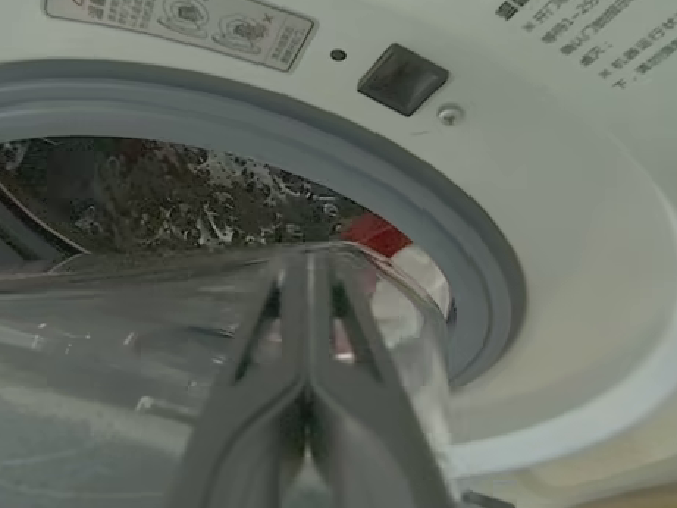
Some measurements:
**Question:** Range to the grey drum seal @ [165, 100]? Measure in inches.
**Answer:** That's 9.1 inches.

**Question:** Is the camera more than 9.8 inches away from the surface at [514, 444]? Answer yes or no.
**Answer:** yes

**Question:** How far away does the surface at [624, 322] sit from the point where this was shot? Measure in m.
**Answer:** 0.301 metres, roughly.

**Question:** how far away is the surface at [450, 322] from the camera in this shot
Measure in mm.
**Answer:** Approximately 328 millimetres.

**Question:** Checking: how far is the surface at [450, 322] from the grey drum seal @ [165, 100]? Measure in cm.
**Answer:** Roughly 16.4 centimetres in a straight line.

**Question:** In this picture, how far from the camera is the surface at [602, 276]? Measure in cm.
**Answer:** The surface at [602, 276] sits about 28.2 centimetres away.

